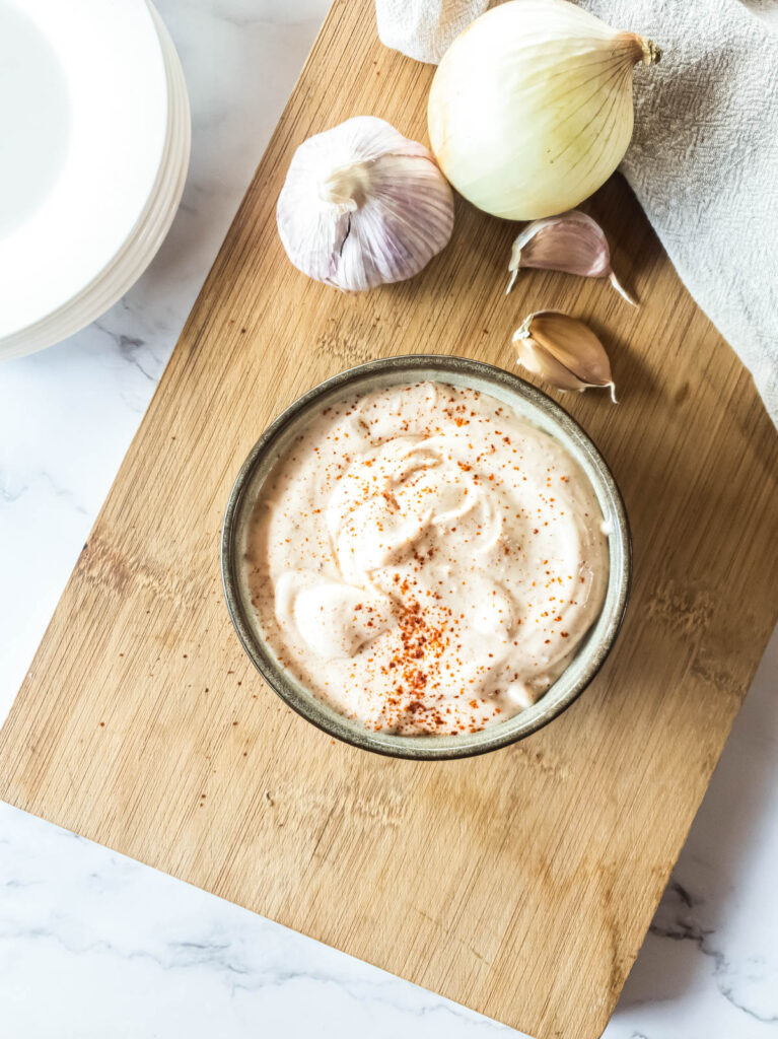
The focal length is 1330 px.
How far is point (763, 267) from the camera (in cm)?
42.6
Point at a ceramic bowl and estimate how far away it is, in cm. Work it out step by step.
Position in the image: (520, 404)
Edge pixels: (262, 435), (598, 669)
Size in the image = √((598 − 262)² + (669 − 435)²) = 409 px
Actual size ≈ 12.5 cm
Depth = focal length × actual size ÷ size in the image = 1330 × 12.5 ÷ 409 = 40.6 cm
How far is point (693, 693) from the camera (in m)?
0.452
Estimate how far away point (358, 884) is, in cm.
46.3
